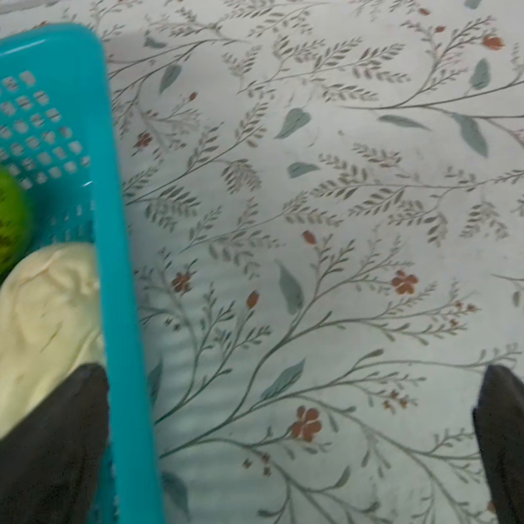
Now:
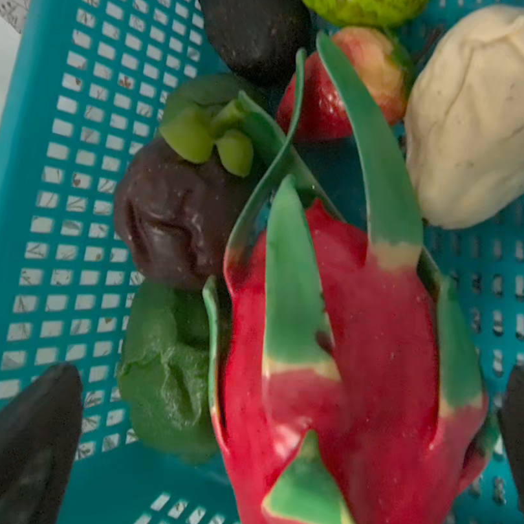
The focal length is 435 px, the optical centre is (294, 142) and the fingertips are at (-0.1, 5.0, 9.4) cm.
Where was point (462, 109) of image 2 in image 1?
[12, 335]
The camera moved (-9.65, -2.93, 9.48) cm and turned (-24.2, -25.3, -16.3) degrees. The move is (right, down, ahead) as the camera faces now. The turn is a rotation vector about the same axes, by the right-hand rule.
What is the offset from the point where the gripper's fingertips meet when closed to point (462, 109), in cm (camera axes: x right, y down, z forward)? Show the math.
In image 1: (12, 335)
Lens distortion: small
Without the rotation = (12, 335) rotated by (24.2, 25.3, 16.3) degrees = (234, 82)
Shift in x = 234 - 462 = -228 px
Pixels from centre = 234 - 294 = -60 px
Depth = (focal length * move right - pixels from centre * move ahead) / shift = (435 * (-9.65) - (-60) * 9.48) / (-228) = (-4197.75 - (-568.8)) / (-228) = -3628.95 / (-228) = 15.9 cm
Right of the camera = (x - centre x) * depth / focal length = (462 - 294) * 15.9 / 435 = 6.1 cm
Down from the camera = (y - centre y) * depth / focal length = (109 - 142) * 15.9 / 435 = -1.2 cm
From the fingertips = (right, down, depth) - fingertips = (6.1, -1.2, 15.9) - (-0.1, 5.0, 9.4) = (6.2, -6.2, 6.5) cm
Between the fingers? no
